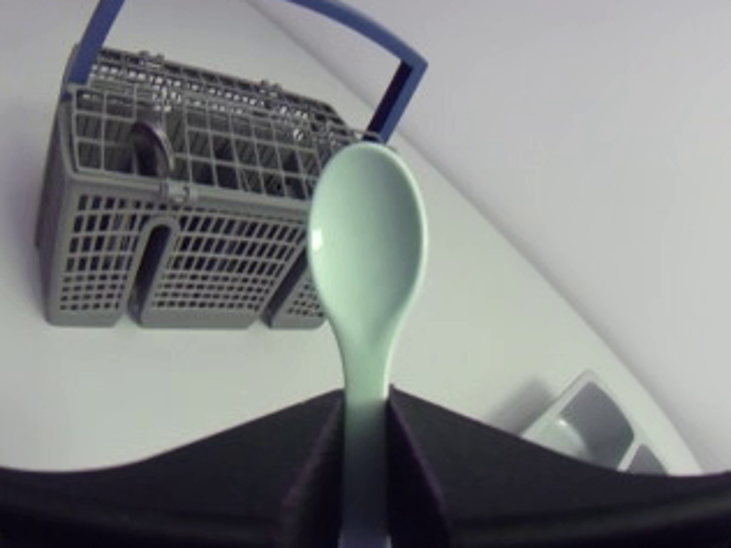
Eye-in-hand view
### Relative to the spot at <165, 428>, how far back does the spot at <641, 301> sit (mm)?
379

### Can you tell if the spot at <514, 387> is more than 350 mm away from the camera? Reply YES or NO.
YES

### Am I right that the spot at <15, 317> is closer to the camera than the spot at <371, 498>, or not? Reply YES or NO.
NO

### How far is the spot at <676, 257> from where the picture was taken (mm)?
622

### What's the z-distance of the spot at <89, 45> from the camera (mm)?
228

